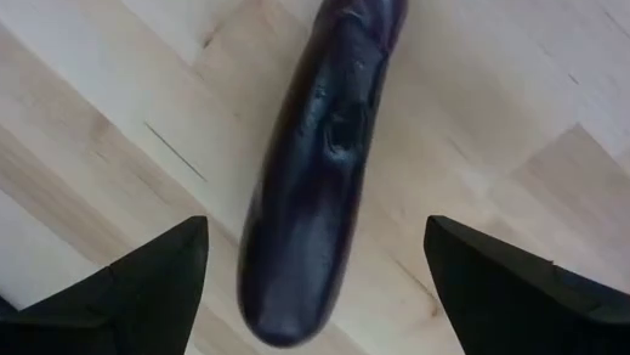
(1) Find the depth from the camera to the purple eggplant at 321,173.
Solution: Approximately 13.3 cm.
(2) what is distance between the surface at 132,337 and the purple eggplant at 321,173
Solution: About 8.2 cm apart.
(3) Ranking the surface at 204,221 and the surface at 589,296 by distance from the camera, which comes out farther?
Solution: The surface at 204,221, it's more distant.
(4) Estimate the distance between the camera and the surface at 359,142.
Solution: It's roughly 13.2 cm from the lens.
